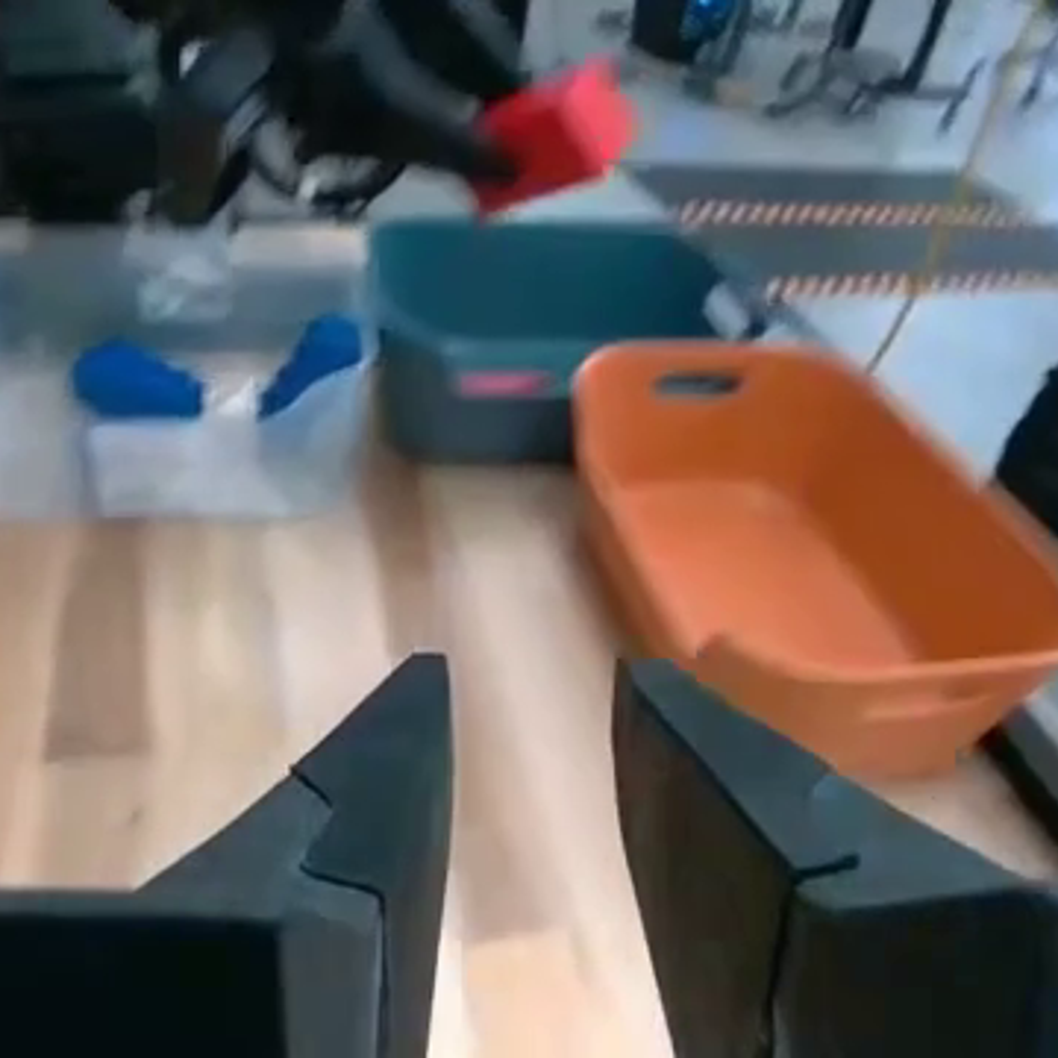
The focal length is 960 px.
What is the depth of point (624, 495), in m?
0.48
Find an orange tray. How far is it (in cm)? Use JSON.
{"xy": [830, 574], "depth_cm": 45.3}
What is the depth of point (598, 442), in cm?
44.6
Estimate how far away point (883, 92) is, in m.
4.45
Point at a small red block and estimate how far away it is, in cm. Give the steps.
Location: (562, 127)
Opposite edges: (531, 89), (564, 187)
Span in the image = √((564 − 531)² + (187 − 89)²) = 103 px
Real span ≈ 3.4 cm
Distance from the camera = focal length × real span ÷ span in the image = 960 × 3.4 ÷ 103 = 31.7 cm
